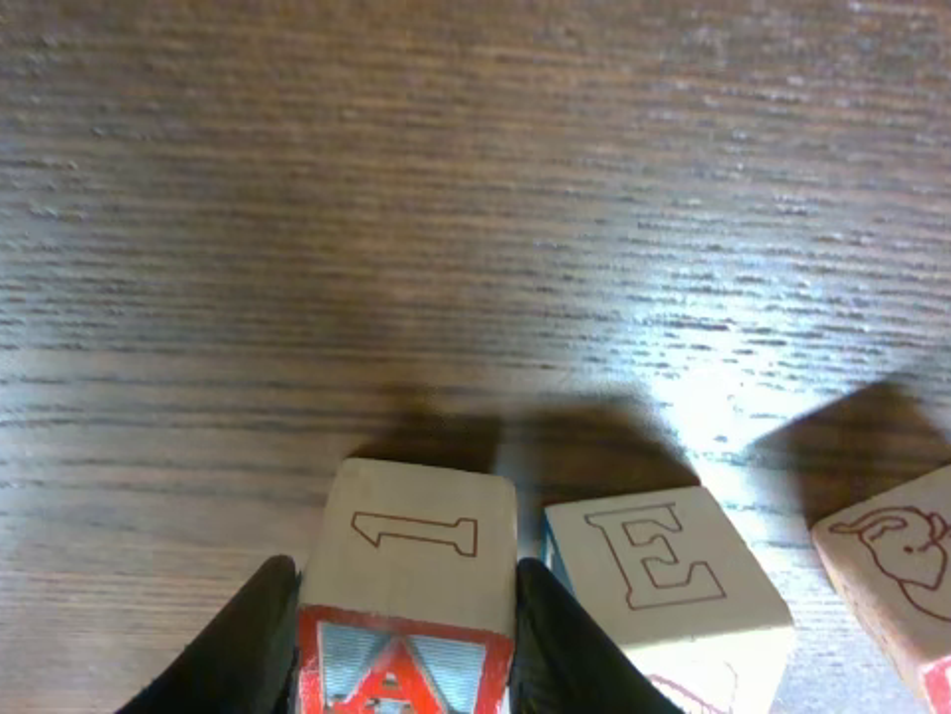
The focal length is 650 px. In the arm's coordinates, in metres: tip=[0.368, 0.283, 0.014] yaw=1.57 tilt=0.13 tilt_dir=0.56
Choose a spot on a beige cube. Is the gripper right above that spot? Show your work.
Beige cube: pixel (654, 564)
Going straight down, the gripper lands at: (399, 591)
Gap right in the image: about 0.041 m
Gap up in the image: about -0.001 m
Image right, in the arm's axes = (cos(yaw), sin(yaw)) = (cos(1.57), sin(1.57)) = (0.001, 1.000)
Image up, in the arm's axes = (-sin(yaw), cos(yaw)) = (-1.000, 0.001)
Move = gap right * image right + gap up * image up = 0.041 * (0.001, 1.000) + (-0.001) * (-1.000, 0.001) = (0.001, 0.041) m
New position = tip + move = (0.368, 0.283) + (0.001, 0.041) = (0.369, 0.324) m
Distance to move = sqrt(0.001^2 + 0.041^2) = 0.041 m
Lined up (within 0.02 m)? 0.041 >= 0.02, so no
